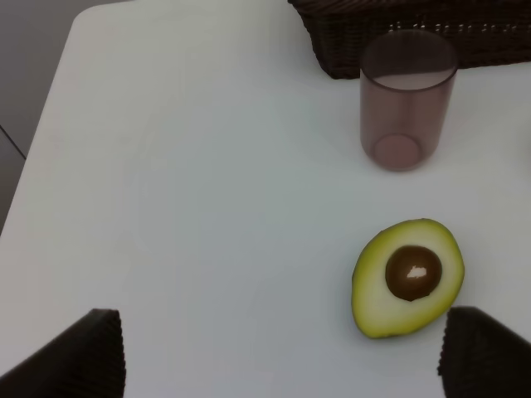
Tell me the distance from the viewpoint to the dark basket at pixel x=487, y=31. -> 446 millimeters
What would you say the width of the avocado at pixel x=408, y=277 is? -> 81 millimeters
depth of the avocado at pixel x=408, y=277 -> 321 millimeters
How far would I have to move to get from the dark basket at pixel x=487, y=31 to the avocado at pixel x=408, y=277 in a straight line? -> 254 millimeters
